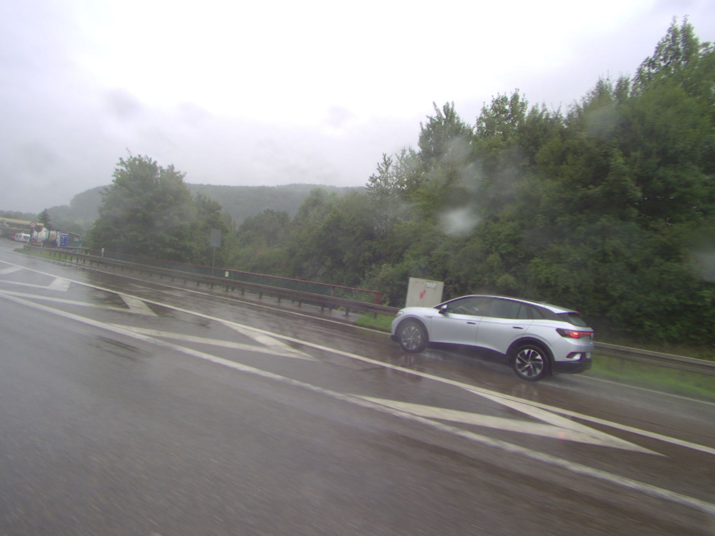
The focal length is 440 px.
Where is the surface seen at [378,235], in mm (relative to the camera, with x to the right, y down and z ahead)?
(2965, -4388, 61805)

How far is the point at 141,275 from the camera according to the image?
91.8 ft

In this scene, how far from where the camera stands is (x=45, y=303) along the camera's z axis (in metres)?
10.4

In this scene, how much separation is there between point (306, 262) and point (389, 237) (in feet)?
53.6

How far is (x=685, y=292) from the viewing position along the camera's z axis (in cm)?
1431

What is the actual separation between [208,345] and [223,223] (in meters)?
43.1

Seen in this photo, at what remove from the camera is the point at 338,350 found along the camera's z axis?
9467 mm

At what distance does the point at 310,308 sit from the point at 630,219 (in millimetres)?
12887

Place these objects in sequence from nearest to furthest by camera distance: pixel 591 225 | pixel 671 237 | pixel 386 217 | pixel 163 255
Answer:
pixel 671 237 → pixel 591 225 → pixel 163 255 → pixel 386 217

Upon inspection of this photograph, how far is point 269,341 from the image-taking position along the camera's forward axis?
9.53 m

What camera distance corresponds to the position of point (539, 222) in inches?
695

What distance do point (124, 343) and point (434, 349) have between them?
20.9 ft

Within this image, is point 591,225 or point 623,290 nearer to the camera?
point 623,290

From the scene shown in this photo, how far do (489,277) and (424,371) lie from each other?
1056cm

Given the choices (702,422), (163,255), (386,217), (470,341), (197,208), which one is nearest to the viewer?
(702,422)

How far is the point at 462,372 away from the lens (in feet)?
29.8

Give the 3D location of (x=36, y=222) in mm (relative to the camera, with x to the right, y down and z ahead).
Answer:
(-33373, -4573, 45849)

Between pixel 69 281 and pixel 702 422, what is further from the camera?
pixel 69 281

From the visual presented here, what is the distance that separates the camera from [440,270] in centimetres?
1987

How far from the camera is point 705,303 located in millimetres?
13961

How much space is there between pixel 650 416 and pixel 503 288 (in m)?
10.6

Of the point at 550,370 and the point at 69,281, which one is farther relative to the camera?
the point at 69,281

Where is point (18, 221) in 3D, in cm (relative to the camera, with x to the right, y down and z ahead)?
(-3460, -457, 4506)
